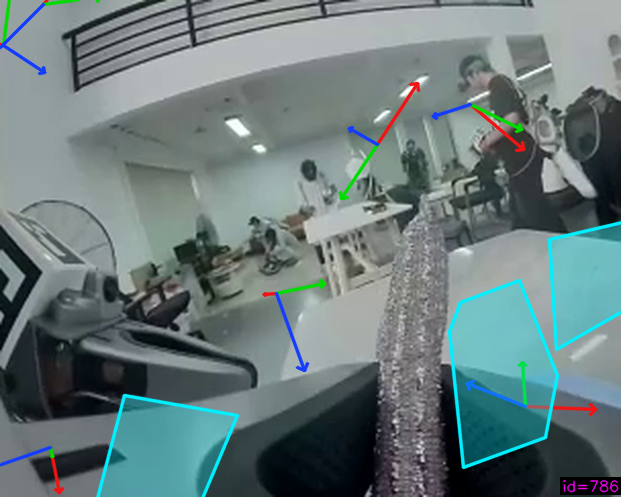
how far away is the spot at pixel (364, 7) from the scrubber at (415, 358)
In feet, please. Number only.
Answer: 13.5
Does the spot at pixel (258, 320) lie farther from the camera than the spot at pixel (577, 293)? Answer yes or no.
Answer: Yes
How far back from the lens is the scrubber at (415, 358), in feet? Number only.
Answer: 0.3
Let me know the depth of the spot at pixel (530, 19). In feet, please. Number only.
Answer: 9.2
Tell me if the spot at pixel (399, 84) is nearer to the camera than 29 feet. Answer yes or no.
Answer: Yes
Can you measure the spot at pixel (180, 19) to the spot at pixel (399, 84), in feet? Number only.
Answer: 9.8
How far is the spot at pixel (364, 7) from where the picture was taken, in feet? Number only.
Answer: 9.9
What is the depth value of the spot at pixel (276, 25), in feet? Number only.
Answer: 10.0
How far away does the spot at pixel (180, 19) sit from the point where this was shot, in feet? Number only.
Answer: 10.0
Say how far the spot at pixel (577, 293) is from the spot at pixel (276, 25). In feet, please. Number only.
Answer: 12.4
